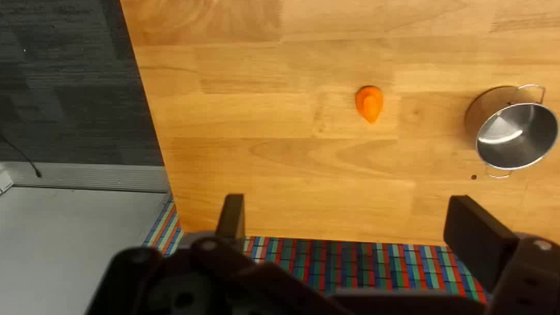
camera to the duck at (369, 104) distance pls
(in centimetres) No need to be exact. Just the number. 53
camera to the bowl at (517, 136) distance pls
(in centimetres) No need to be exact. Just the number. 54
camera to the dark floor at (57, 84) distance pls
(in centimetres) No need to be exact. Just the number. 157
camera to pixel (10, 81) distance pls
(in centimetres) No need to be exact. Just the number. 159
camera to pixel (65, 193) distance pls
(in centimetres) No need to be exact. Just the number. 176
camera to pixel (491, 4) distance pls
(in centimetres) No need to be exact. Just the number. 47
